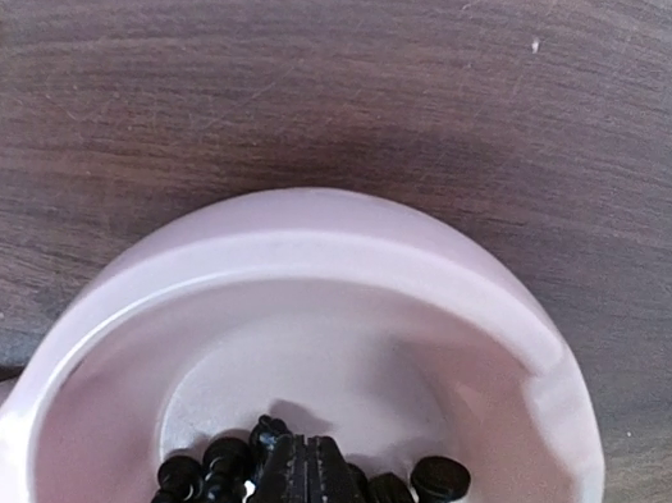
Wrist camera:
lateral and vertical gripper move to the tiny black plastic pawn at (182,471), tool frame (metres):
0.035 to the left, then 0.022 down
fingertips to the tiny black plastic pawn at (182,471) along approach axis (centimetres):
0.8
